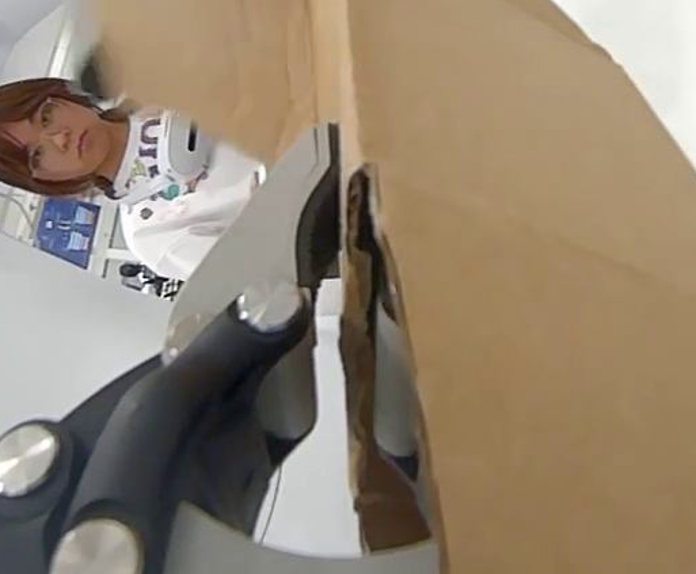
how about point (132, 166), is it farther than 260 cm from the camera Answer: No.
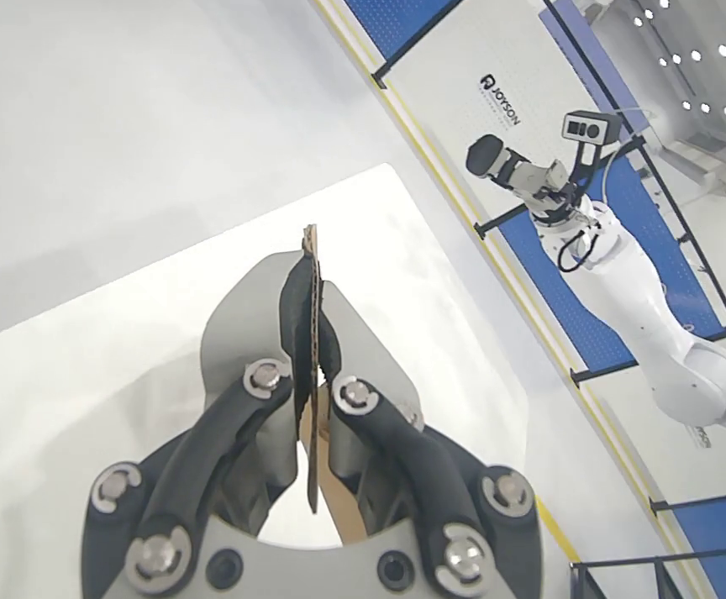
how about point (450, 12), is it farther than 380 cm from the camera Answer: No.
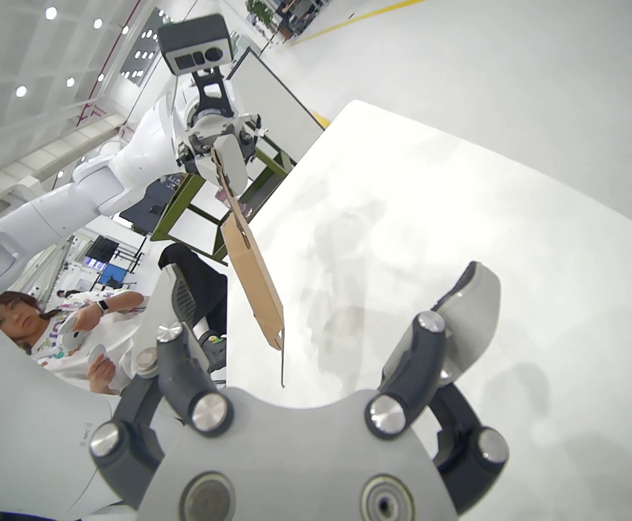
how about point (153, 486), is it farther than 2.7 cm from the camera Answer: Yes.
